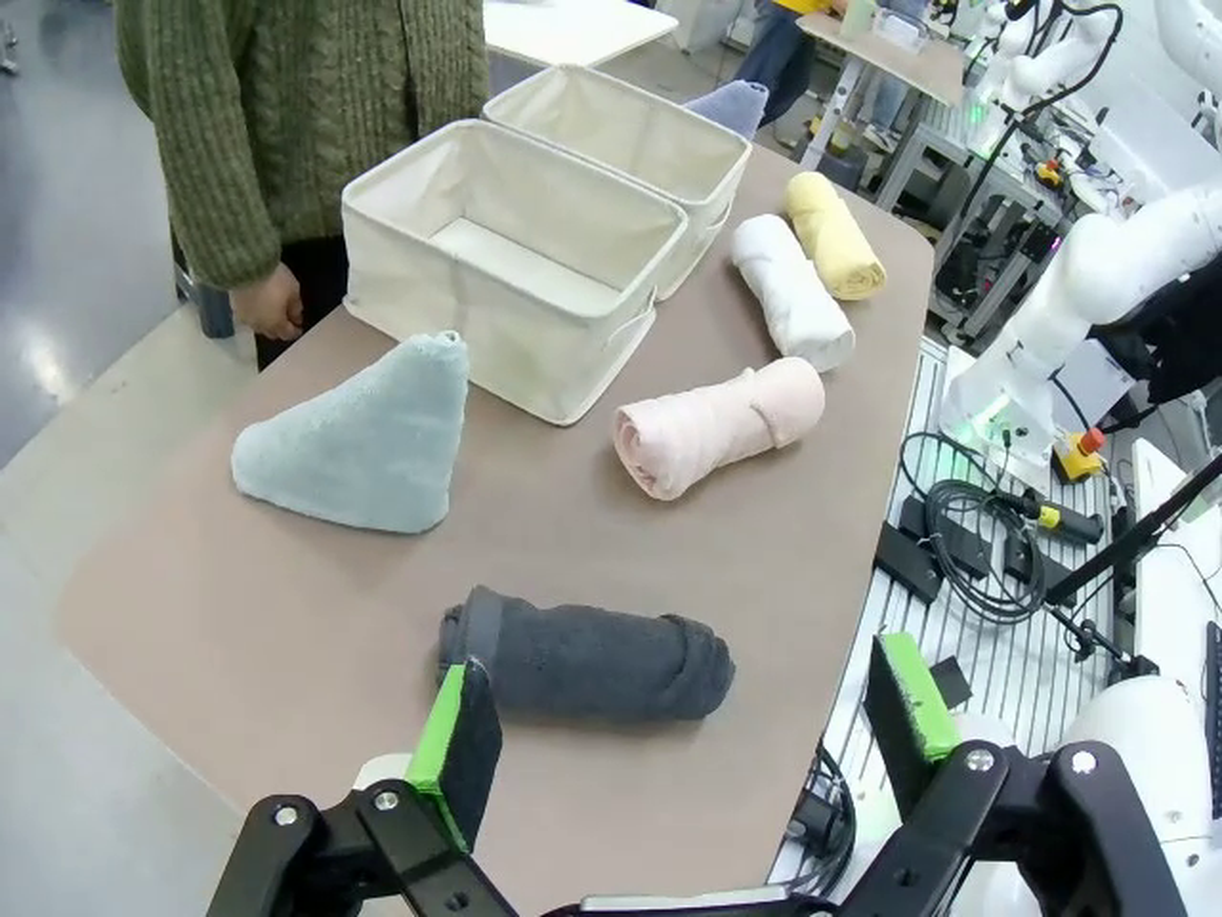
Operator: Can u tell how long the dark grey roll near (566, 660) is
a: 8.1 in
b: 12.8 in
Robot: a
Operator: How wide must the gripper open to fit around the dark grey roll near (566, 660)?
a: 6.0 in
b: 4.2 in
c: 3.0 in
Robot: c
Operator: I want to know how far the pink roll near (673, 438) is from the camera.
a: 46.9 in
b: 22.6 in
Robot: b
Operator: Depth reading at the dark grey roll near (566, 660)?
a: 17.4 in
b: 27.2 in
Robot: a
